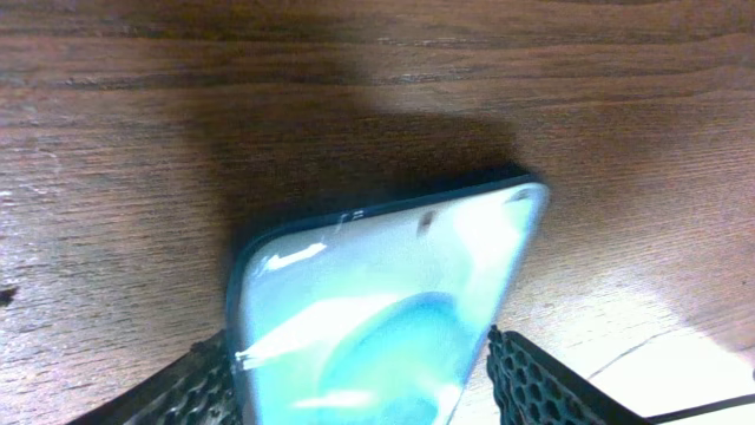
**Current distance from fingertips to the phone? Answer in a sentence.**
The straight-line distance between the gripper tips and the phone is 2 cm.

